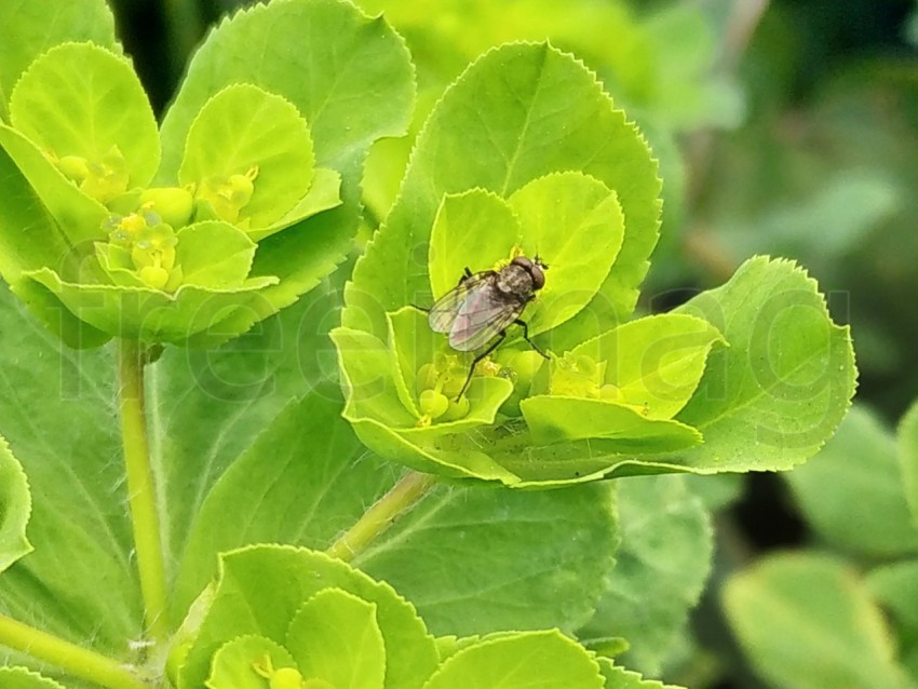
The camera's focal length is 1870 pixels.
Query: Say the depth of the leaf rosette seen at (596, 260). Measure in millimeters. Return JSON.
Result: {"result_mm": 90}
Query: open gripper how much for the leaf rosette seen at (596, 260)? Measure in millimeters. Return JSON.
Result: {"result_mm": 23}
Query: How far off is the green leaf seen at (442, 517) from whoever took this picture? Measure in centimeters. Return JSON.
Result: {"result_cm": 10.1}
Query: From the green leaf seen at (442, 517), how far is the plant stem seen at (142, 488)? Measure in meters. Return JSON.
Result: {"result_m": 0.017}
